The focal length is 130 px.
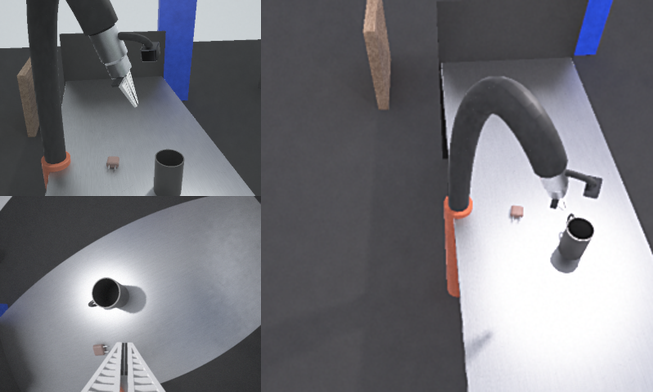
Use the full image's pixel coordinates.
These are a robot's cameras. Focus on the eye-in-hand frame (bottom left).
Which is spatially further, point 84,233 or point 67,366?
point 84,233

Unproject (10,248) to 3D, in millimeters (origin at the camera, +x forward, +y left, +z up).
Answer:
(1522, 2112, 803)

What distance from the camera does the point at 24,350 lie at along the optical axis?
49.4 cm

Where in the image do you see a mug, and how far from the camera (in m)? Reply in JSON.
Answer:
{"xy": [108, 294], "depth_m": 0.425}

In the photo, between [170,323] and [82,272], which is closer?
[170,323]

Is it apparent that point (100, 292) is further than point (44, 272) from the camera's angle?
No

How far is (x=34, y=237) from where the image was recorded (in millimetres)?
1377

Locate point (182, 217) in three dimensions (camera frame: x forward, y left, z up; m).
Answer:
(0.406, -0.195, 0.284)

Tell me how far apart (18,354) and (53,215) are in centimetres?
168.3

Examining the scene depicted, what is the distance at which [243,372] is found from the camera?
76.1cm

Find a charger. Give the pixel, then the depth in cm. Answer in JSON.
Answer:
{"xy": [99, 349], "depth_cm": 39.6}

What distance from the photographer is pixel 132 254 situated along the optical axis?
0.43 metres

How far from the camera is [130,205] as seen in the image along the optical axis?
3.710 feet

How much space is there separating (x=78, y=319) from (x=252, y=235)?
782mm

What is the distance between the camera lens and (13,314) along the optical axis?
530 mm

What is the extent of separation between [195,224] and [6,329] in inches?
44.55

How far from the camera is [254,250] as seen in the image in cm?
33.8

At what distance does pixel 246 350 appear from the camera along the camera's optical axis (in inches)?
31.06

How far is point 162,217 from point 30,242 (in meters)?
1.88
